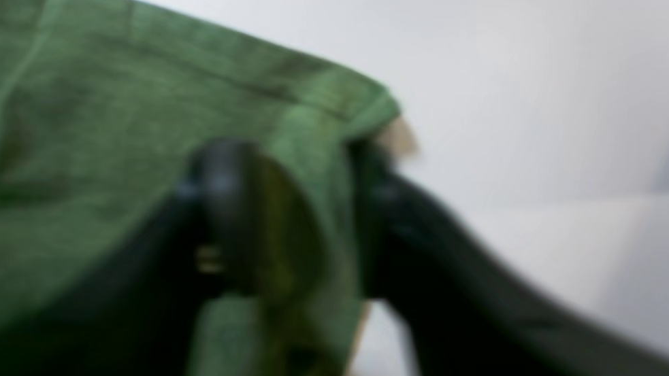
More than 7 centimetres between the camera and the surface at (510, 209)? Yes.
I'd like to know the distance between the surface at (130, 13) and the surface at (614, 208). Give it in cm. 15.2
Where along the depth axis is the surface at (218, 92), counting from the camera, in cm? 10.0
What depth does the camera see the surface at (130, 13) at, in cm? 9.8
